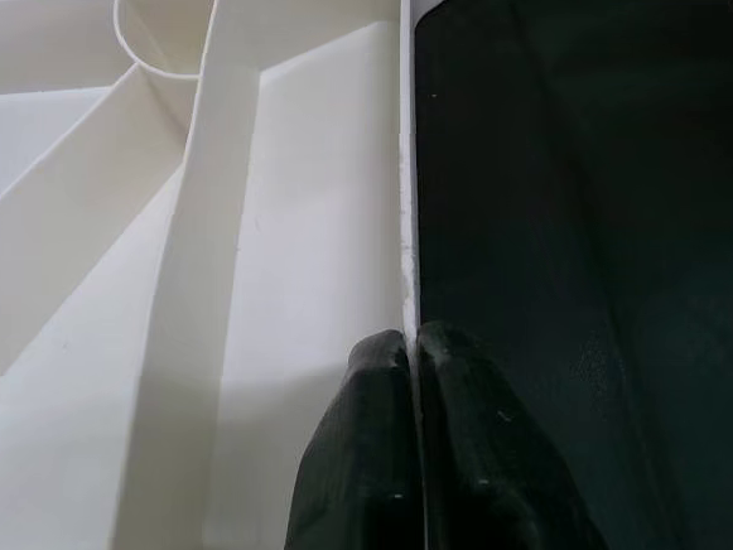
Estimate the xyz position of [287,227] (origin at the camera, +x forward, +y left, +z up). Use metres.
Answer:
(0.170, 0.026, 0.016)

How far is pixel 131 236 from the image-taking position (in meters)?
0.187

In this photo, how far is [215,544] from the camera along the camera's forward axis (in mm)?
117

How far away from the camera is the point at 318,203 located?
0.168 metres

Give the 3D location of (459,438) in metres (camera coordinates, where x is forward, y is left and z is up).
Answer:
(0.064, -0.012, -0.021)

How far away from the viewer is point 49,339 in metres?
0.166

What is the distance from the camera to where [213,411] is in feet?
0.461

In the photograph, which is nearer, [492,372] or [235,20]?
[492,372]

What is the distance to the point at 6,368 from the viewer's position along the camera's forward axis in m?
0.162

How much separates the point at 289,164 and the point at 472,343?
0.373 ft

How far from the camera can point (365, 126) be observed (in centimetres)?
17.4

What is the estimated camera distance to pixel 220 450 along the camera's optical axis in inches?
5.27

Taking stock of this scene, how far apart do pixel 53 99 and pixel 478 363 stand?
0.659 feet

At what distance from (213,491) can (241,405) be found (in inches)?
1.04

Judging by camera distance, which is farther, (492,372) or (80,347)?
(80,347)

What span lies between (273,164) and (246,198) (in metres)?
0.016

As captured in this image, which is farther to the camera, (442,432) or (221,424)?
(221,424)

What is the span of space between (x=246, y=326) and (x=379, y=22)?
0.453 ft

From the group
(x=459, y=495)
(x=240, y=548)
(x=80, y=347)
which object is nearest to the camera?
(x=459, y=495)

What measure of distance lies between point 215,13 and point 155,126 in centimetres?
4.2

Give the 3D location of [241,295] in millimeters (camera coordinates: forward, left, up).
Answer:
(160, 39, -7)

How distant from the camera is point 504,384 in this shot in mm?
73

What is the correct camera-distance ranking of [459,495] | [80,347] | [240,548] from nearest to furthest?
1. [459,495]
2. [240,548]
3. [80,347]
